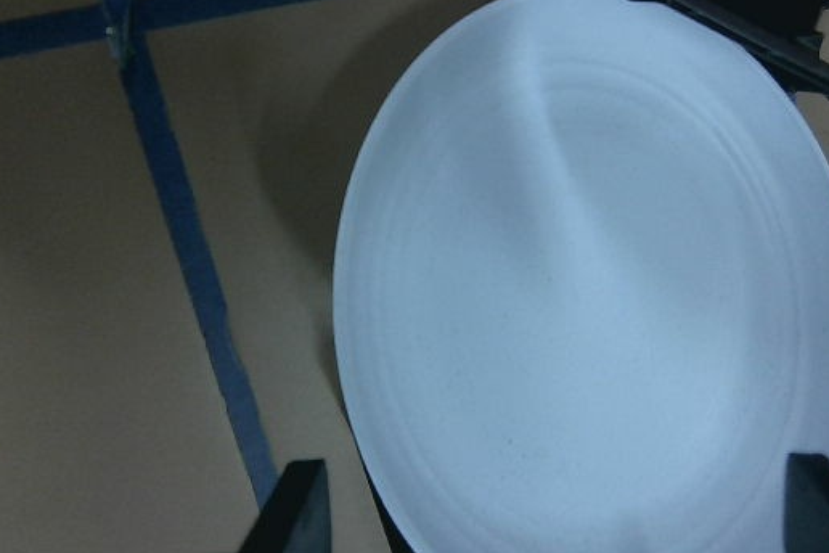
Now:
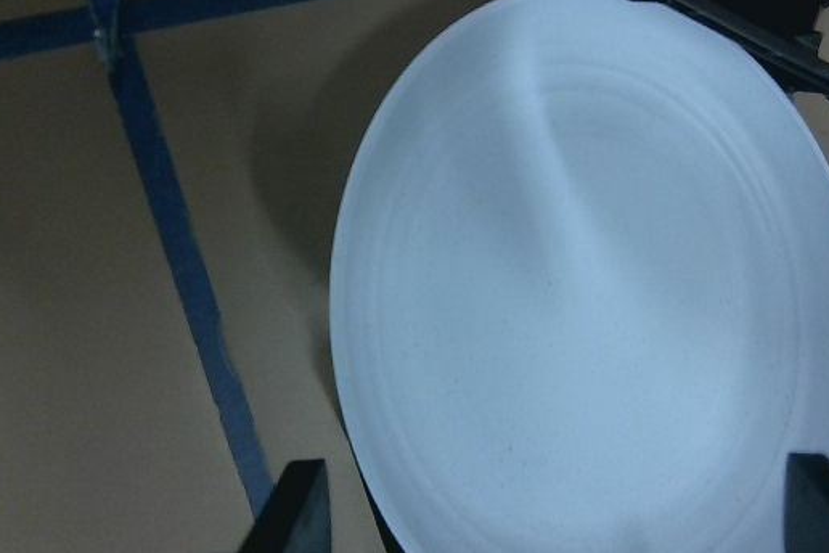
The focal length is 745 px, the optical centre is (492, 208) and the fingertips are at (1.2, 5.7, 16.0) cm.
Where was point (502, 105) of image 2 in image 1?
[504, 103]
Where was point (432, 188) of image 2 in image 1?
[435, 185]
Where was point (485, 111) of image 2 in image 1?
[487, 109]
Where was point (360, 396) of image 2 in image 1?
[363, 388]
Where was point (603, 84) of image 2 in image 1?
[604, 80]
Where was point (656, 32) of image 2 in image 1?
[656, 32]
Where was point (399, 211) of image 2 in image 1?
[401, 207]
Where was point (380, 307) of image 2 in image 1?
[379, 297]
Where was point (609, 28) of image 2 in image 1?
[610, 27]
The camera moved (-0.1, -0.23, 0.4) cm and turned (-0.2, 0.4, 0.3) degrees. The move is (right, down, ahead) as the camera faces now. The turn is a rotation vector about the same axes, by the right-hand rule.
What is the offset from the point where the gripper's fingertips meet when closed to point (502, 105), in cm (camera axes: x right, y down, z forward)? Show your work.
Match in image 1: (504, 103)
Lens distortion: small
Corrected for the turn = (504, 103) rotated by (0.2, -0.4, -0.3) degrees = (498, 100)
Shift in y = 100 − 105 = -5 px, too small to triangulate
Depth by eye ≈ 23.0 cm
Right of the camera = (x − centre x) × depth / focal length = (502 − 492) × 23.0 / 745 = 0.3 cm
Down from the camera = (y − centre y) × depth / focal length = (105 − 208) × 23.0 / 745 = -3.2 cm
From the fingertips = (right, down, depth) − fingertips = (0.3, -3.2, 23.0) − (1.2, 5.7, 16.0) = (-0.9, -8.9, 7.0) cm
Between the fingers? no
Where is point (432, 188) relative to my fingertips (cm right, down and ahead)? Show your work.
Match in image 1: (435, 185)
Lens distortion: small
Corrected for the turn = (435, 185) rotated by (0.2, -0.4, -0.3) degrees = (430, 183)
Shift in y = 183 − 188 = -5 px, too small to triangulate
Depth by eye ≈ 22.2 cm
Right of the camera = (x − centre x) × depth / focal length = (432 − 492) × 22.2 / 745 = -1.8 cm
Down from the camera = (y − centre y) × depth / focal length = (188 − 208) × 22.2 / 745 = -0.6 cm
From the fingertips = (right, down, depth) − fingertips = (-1.8, -0.6, 22.2) − (1.2, 5.7, 16.0) = (-3.0, -6.3, 6.2) cm
Between the fingers? no
